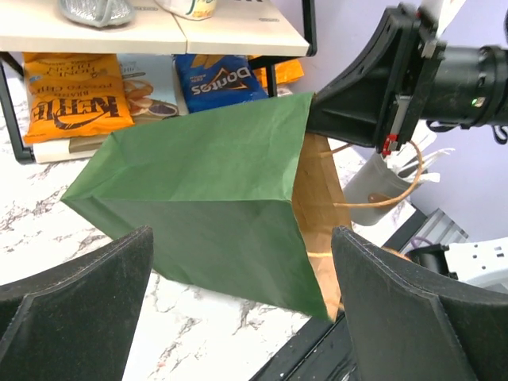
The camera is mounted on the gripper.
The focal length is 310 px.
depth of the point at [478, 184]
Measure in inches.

26.5 in

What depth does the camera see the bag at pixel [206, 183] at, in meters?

0.256 m

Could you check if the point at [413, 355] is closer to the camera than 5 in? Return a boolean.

true

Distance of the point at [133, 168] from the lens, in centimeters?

32.3 cm

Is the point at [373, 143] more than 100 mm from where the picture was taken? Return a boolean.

true

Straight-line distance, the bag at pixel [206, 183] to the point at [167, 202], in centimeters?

4.1 cm

